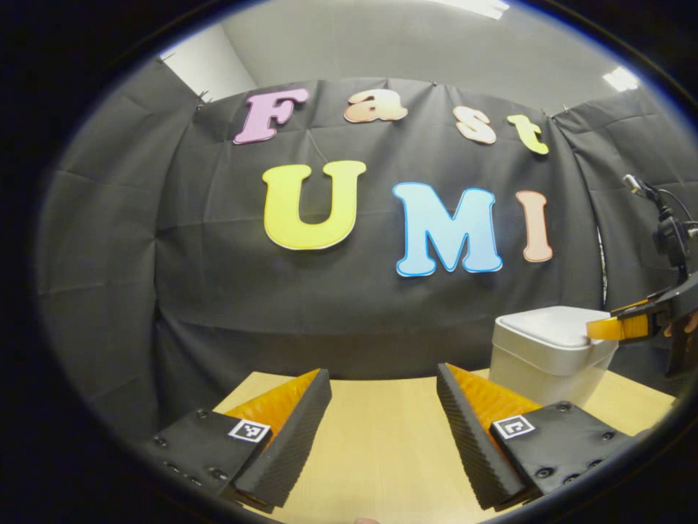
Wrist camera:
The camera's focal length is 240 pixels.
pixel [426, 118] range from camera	72 centimetres
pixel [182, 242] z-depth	72 centimetres
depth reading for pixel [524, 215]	68 centimetres
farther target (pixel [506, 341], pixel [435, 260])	Pixel [435, 260]
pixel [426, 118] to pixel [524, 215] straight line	58 centimetres
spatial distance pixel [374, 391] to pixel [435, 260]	50 centimetres
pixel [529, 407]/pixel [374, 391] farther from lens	Pixel [374, 391]
